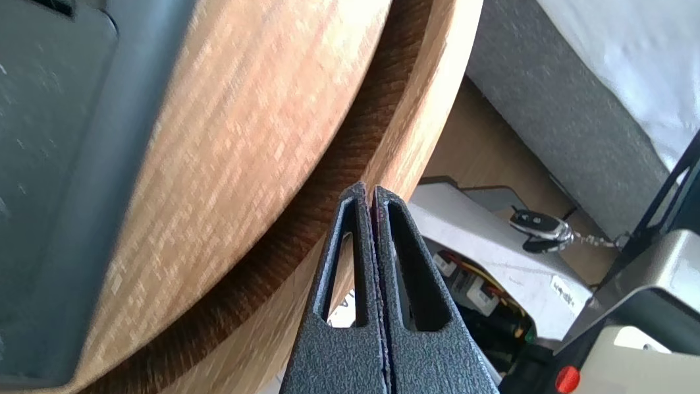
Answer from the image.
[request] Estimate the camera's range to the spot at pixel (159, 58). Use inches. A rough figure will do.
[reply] 3
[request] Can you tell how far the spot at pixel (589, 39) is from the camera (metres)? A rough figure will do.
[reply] 0.59
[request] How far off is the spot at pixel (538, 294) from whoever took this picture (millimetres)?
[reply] 686
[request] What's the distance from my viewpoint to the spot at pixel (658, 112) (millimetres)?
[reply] 624
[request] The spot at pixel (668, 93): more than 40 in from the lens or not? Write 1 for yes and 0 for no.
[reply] 0
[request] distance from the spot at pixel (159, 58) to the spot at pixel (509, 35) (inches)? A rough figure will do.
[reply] 27
